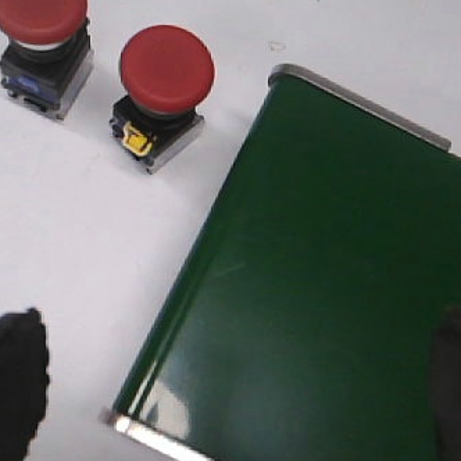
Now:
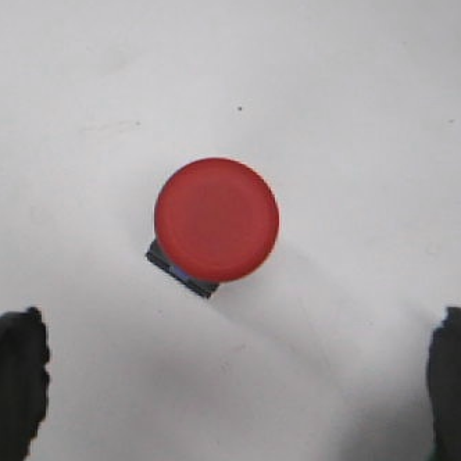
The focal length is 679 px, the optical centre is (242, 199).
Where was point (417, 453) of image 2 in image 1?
hidden
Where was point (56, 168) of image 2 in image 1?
out of view
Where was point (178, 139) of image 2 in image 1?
hidden
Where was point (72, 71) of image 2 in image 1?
out of view
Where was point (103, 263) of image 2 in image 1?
out of view
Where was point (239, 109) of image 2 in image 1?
out of view
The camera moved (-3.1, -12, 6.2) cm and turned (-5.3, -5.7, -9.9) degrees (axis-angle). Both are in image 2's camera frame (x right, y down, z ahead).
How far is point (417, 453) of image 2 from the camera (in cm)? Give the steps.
In image 1: hidden, so can't triangulate
Estimated depth: about 27.1 cm
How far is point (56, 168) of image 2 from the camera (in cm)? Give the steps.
In image 1: out of view, so can't triangulate
Estimated depth: about 27.5 cm
